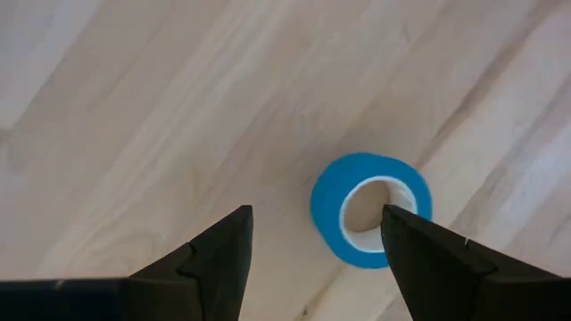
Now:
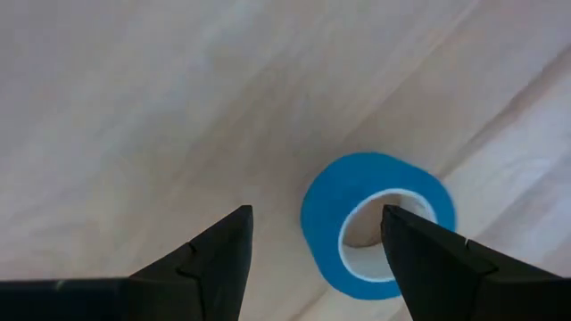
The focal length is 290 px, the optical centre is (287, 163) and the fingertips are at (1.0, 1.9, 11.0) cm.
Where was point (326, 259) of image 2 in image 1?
[330, 236]
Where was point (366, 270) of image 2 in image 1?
[365, 243]
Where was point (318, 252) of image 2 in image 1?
[323, 232]
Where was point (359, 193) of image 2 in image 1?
[352, 183]
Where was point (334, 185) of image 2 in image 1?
[329, 180]
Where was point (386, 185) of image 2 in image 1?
[372, 174]
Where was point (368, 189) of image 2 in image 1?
[358, 179]
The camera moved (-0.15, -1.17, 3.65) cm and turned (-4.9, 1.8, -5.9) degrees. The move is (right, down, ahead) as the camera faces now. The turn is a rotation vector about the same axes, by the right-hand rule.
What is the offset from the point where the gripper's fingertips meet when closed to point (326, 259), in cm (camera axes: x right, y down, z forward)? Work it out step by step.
Match in image 1: (330, 236)
Lens distortion: small
With the camera's turn undone = (330, 236) rotated by (4.9, -1.8, 5.9) degrees = (314, 213)
Disparity in y = 213 − 259 = -46 px
Pixels from centre = 213 − 163 = 50 px
Depth = (focal length × move down − pixels from centre × move ahead) / disparity = (290 × (-1.17) − 50 × 3.65) / (-46) = (-339.3 − 182.5) / (-46) = -521.8 / (-46) = 11.3 cm
Right of the camera = (x − centre x) × depth / focal length = (326 − 287) × 11.3 / 290 = 1.5 cm
Down from the camera = (y − centre y) × depth / focal length = (259 − 163) × 11.3 / 290 = 3.7 cm
Offset = (right, down, depth) − fingertips = (1.5, 3.7, 11.3) − (1.0, 1.9, 11.0) = (0.5, 1.8, 0.3) cm
Between the fingers? no
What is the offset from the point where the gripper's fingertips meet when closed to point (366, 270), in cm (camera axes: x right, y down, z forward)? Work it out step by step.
Match in image 1: (365, 243)
Lens distortion: small
With the camera's turn undone = (365, 243) rotated by (4.9, -1.8, 5.9) degrees = (347, 223)
Disparity in y = 223 − 270 = -47 px
Pixels from centre = 223 − 163 = 60 px
Depth = (focal length × move down − pixels from centre × move ahead) / disparity = (290 × (-1.17) − 60 × 3.65) / (-47) = (-339.3 − 219) / (-47) = -558.3 / (-47) = 11.9 cm
Right of the camera = (x − centre x) × depth / focal length = (366 − 287) × 11.9 / 290 = 3.2 cm
Down from the camera = (y − centre y) × depth / focal length = (270 − 163) × 11.9 / 290 = 4.4 cm
Offset = (right, down, depth) − fingertips = (3.2, 4.4, 11.9) − (1.0, 1.9, 11.0) = (2.2, 2.5, 0.9) cm
Between the fingers? no
